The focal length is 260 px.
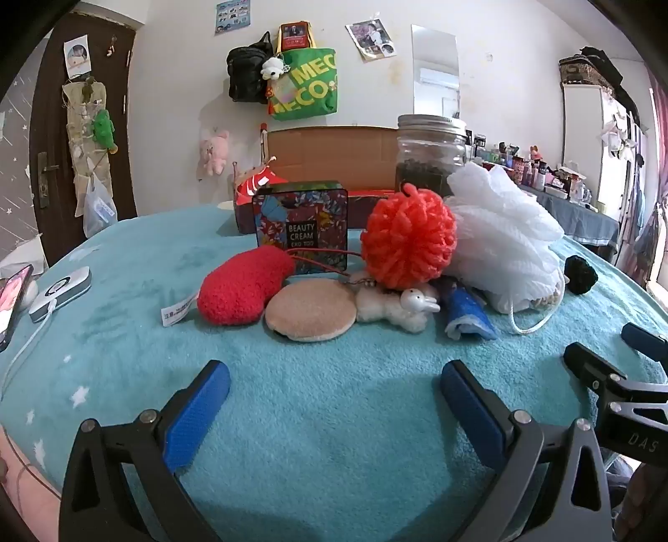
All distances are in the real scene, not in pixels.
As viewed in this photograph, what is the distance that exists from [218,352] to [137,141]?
177.8 cm

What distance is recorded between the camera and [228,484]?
0.066 metres

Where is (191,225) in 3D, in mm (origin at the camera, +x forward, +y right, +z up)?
(344, -221, 99)

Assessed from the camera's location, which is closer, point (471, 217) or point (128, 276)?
point (471, 217)

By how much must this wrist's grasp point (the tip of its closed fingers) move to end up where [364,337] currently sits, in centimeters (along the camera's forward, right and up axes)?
(0.5, 1.6, 0.9)

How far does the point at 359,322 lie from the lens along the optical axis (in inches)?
5.81

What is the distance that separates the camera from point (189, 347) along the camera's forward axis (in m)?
0.126

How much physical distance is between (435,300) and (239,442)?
0.413 ft

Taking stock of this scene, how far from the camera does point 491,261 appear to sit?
0.129 meters

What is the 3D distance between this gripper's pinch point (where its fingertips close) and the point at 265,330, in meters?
0.042

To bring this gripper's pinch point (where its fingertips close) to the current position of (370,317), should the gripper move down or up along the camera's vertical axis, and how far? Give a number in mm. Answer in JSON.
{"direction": "up", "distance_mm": 19}

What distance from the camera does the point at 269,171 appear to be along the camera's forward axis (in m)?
0.458

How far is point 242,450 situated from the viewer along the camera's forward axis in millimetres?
79

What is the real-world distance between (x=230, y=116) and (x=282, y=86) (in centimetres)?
38.0

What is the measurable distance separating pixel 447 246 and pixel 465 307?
35 millimetres

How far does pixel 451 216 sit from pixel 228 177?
1.445 meters

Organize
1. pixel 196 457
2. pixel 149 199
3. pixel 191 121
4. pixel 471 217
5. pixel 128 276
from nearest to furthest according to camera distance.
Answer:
1. pixel 196 457
2. pixel 471 217
3. pixel 128 276
4. pixel 191 121
5. pixel 149 199

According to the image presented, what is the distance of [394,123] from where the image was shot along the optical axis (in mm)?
1165

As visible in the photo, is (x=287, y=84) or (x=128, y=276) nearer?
(x=128, y=276)

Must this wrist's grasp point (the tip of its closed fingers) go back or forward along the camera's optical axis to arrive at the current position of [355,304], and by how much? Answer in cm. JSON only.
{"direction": "forward", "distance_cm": 1.9}

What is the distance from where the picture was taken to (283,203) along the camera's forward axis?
0.555 ft

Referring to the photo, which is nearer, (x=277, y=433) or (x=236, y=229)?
(x=277, y=433)

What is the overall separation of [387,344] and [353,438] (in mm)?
58

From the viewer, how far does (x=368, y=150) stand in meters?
0.469

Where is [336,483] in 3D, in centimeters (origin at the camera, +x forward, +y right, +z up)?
(6.9, 0.1, -6.7)

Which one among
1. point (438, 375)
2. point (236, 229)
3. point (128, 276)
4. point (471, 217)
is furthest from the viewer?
point (236, 229)

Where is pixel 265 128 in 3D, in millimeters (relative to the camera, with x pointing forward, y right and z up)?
(1125, -367, 852)
